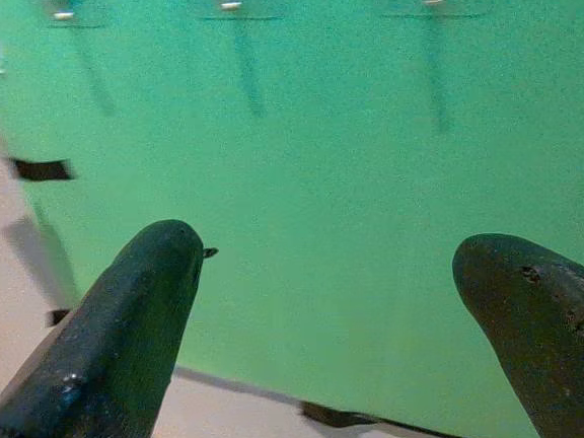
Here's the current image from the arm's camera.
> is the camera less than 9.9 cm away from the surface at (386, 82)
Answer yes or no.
No
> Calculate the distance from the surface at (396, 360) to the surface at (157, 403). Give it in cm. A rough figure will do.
25 cm
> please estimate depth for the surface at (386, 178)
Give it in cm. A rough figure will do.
23 cm
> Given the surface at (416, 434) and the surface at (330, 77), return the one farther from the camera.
The surface at (416, 434)
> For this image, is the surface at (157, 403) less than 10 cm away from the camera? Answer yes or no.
Yes
